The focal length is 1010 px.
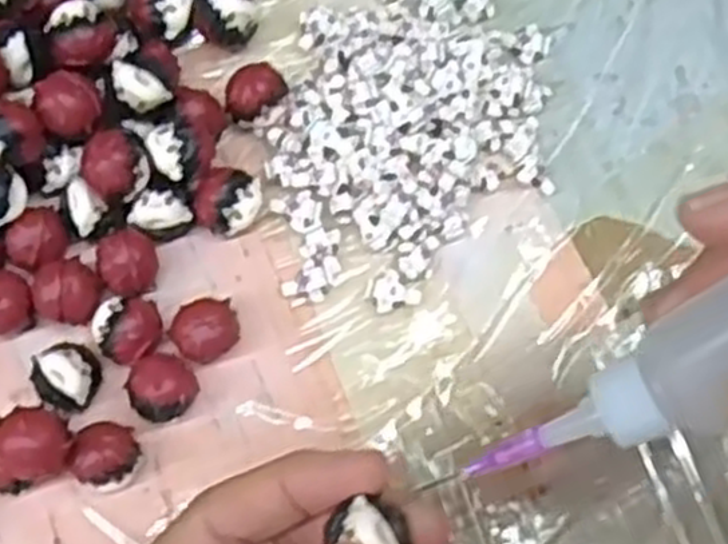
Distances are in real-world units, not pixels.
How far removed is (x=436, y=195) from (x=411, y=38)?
0.056m

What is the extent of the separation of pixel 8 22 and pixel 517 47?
160 millimetres

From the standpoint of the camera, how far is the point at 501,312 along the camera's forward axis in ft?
1.011

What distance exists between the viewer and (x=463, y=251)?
1.028 feet

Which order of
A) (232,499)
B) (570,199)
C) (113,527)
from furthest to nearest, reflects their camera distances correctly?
(570,199) > (113,527) > (232,499)

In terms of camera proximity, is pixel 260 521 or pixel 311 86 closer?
pixel 260 521

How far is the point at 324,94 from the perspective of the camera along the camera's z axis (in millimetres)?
320

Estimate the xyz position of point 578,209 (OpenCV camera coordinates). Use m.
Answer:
(0.068, -0.020, 0.320)

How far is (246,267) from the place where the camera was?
12.36 inches

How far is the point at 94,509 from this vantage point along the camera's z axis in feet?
0.950

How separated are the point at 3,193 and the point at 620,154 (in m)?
0.191

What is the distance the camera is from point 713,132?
328mm

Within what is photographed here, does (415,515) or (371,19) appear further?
(371,19)

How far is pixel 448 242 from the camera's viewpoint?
1.028 feet

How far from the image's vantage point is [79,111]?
0.980 ft

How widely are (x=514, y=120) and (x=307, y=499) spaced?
15.0cm

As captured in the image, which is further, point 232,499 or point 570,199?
point 570,199

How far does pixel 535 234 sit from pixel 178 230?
11.1 cm

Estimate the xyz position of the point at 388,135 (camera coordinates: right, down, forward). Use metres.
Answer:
(0.008, -0.042, 0.312)

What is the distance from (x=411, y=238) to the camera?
309 millimetres

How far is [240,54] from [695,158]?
153 millimetres

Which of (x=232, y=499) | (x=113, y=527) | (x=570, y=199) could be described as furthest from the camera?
(x=570, y=199)

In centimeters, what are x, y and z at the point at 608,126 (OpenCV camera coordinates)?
(7.9, -4.7, 32.8)
